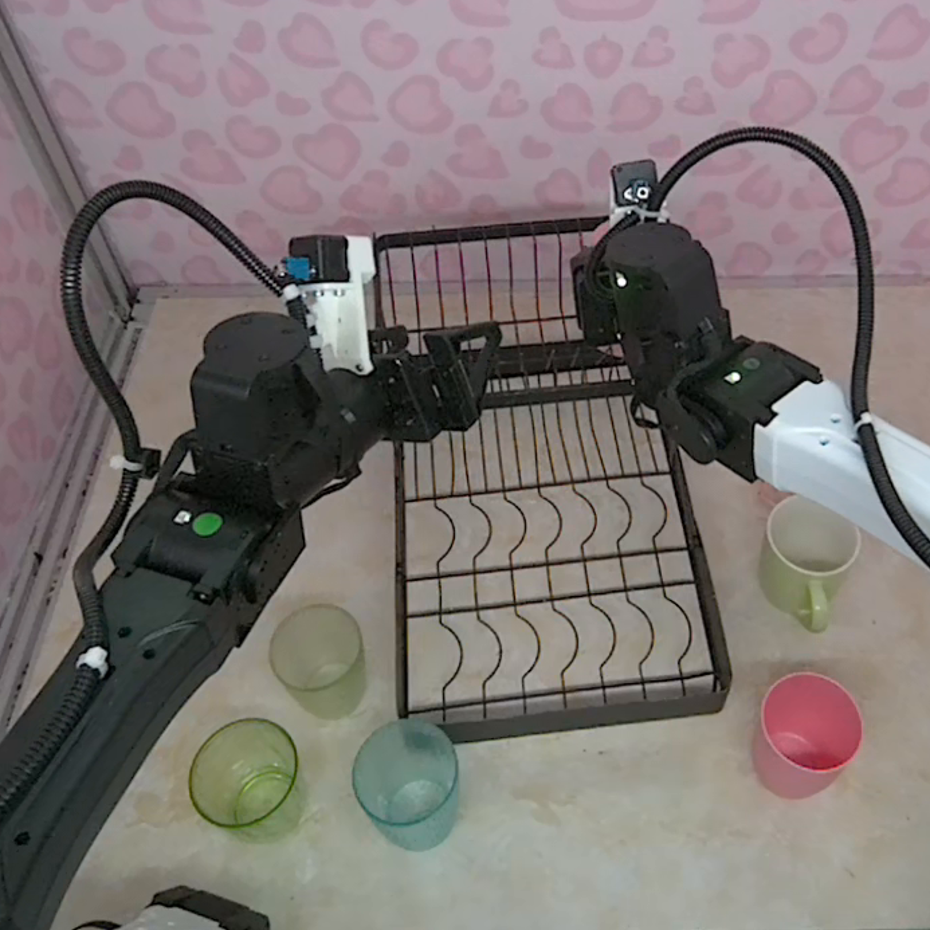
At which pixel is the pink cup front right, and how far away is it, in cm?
(809, 729), 85.9 cm
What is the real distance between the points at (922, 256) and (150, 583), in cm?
102.1
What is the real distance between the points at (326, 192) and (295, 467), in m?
0.629
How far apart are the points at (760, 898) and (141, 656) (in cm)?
55.9
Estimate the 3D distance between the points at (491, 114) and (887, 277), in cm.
54.6
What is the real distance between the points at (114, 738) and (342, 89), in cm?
75.5
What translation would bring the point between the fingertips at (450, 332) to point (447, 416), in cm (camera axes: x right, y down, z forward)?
0.6, 5.9, -7.5
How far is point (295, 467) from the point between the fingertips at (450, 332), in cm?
18.6
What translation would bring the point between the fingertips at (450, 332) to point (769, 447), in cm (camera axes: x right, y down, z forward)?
20.8, 7.6, -12.9
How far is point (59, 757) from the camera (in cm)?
44.8
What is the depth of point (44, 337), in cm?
111.3
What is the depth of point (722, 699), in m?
0.868
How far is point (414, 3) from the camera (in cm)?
98.4
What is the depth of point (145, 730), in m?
0.487
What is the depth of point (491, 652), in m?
0.914
